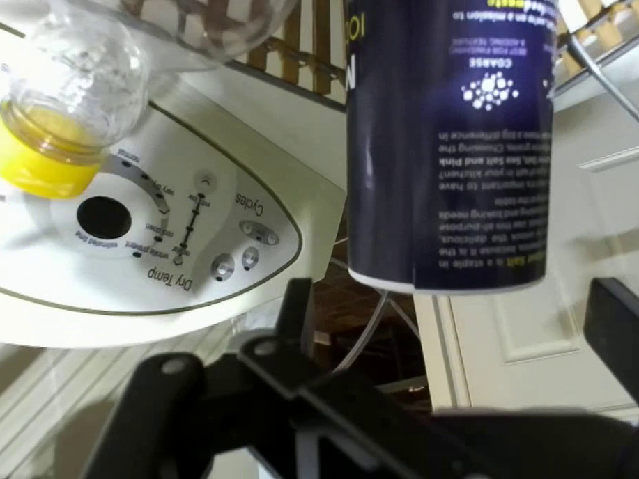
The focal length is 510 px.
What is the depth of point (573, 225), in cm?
143.7
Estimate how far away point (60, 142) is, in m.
0.166
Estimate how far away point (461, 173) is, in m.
0.179
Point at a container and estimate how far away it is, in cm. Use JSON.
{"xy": [451, 37], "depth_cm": 17.1}
